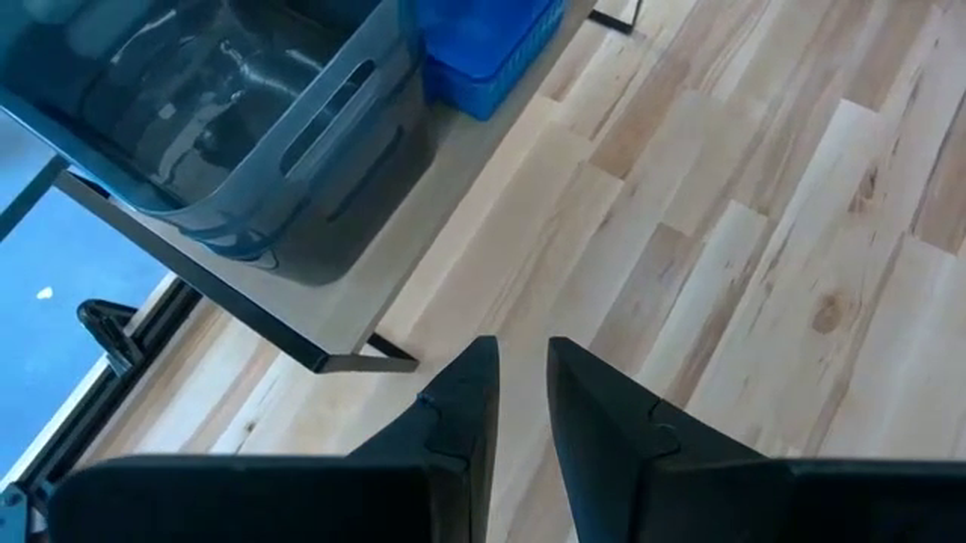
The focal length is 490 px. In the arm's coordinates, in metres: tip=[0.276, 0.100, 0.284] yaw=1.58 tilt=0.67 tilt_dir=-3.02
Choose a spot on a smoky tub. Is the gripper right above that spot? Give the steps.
Smoky tub: at (228, 121)
Going straight down, the gripper lands at: (533, 415)
Error right in the picture ~ -0.190 m
Error up in the picture ~ 0.177 m
Picture right, in the arm's axes = (cos(yaw), sin(yaw)) = (cos(1.58), sin(1.58)) = (-0.009, 1.000)
Picture up, in the arm's axes = (-sin(yaw), cos(yaw)) = (-1.000, -0.009)
Move = error right * picture right + error up * picture up = -0.190 * (-0.009, 1.000) + 0.177 * (-1.000, -0.009) = (-0.175, -0.192) m
Goal = tip + move = (0.276, 0.100) + (-0.175, -0.192) = (0.101, -0.092) m
Length of the move = sqrt((-0.175)**2 + (-0.192)**2) = 0.260 m
Lined up (within 0.02 m)? 0.260 >= 0.02, so no
